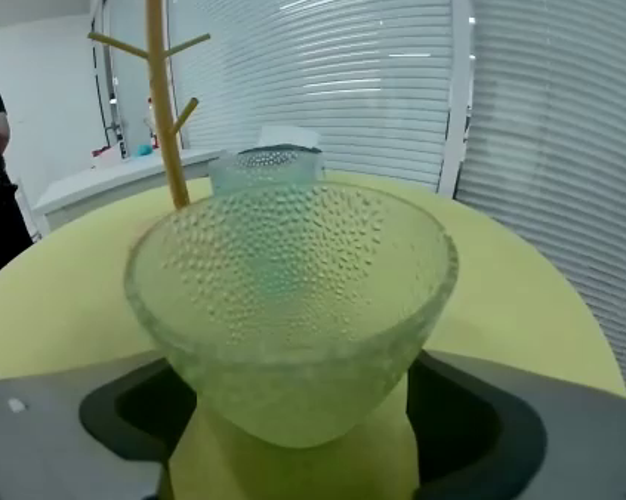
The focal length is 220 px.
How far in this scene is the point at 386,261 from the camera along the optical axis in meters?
0.110

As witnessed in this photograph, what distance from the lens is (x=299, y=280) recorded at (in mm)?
128

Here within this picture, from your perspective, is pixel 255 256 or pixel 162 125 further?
pixel 162 125

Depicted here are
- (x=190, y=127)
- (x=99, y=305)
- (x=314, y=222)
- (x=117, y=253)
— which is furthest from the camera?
(x=190, y=127)

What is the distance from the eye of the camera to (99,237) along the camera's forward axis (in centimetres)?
26.6

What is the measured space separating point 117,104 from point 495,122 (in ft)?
7.629

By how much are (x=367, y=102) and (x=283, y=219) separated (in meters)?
0.481

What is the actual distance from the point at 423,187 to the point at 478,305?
40.1cm

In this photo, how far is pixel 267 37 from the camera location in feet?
1.560

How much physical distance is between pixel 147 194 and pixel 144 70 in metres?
1.088

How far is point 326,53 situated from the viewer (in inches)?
17.05

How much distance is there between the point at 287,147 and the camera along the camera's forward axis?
1.269 ft

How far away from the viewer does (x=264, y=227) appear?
0.121 m

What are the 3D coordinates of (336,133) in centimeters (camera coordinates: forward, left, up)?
(53.0, -6.3, 29.7)

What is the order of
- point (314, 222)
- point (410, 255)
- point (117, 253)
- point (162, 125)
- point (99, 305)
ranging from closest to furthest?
point (410, 255)
point (314, 222)
point (99, 305)
point (162, 125)
point (117, 253)

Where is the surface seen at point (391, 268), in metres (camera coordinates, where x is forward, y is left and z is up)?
(0.109, -0.039, -0.009)

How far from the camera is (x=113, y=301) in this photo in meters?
0.160

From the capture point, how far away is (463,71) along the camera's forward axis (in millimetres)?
299

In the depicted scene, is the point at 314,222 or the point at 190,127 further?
the point at 190,127

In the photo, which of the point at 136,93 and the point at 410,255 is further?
the point at 136,93

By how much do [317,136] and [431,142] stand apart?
249 millimetres

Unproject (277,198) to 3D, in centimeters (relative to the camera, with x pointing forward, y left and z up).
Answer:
(11.9, 1.9, 2.8)

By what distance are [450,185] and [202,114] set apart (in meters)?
0.916
